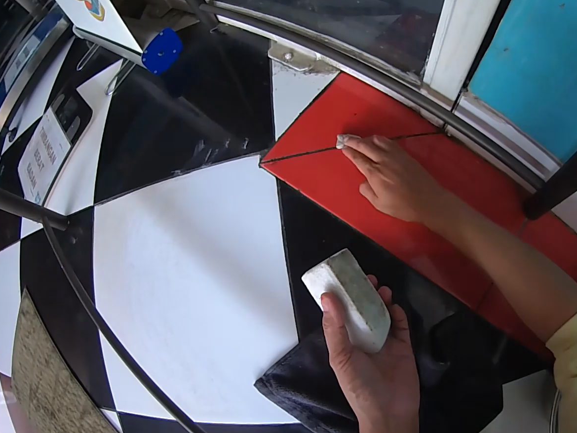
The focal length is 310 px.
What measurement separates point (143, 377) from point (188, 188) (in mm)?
293

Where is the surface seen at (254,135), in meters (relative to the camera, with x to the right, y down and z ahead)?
(-0.097, -0.218, 0.811)

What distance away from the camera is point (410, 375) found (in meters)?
0.228

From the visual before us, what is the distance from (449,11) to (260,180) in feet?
1.105

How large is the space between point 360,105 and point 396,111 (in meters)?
0.057

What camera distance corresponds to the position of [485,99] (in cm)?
28.4

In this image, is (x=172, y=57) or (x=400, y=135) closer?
(x=400, y=135)

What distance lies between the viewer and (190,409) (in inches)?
15.58

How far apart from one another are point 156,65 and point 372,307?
0.605 m

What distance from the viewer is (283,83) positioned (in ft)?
1.596

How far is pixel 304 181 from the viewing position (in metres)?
0.433

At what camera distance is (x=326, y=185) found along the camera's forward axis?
1.386 feet

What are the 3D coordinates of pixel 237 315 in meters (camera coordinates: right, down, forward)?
(-0.076, 0.137, 0.414)

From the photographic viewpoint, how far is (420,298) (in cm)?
36.1

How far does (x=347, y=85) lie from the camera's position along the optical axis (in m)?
0.459

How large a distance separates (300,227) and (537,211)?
0.339 metres

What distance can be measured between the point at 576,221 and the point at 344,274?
1.243 ft

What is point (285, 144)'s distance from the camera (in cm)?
45.7

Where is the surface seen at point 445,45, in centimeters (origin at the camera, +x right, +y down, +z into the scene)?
(15.9, -19.4, 26.4)
